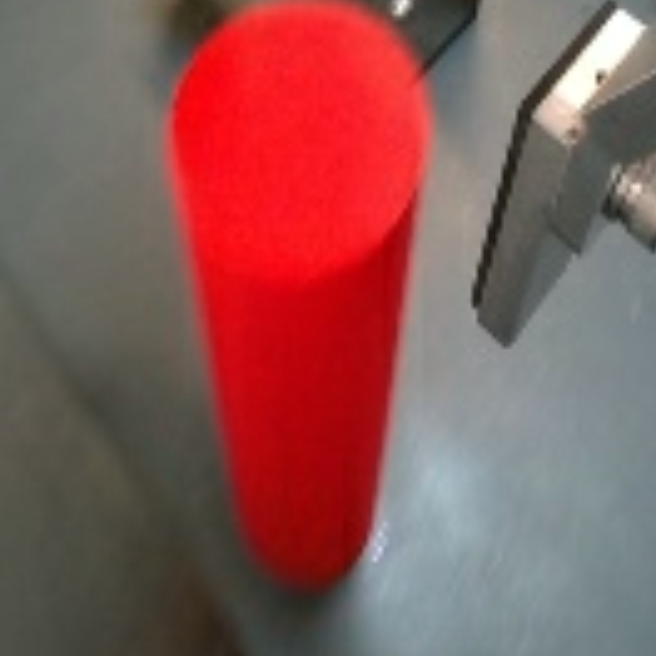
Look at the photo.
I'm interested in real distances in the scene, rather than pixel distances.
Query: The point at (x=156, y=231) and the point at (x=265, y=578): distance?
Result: 117 mm
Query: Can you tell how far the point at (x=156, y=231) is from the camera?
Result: 316 mm
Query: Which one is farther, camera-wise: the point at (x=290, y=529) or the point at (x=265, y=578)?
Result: The point at (x=265, y=578)
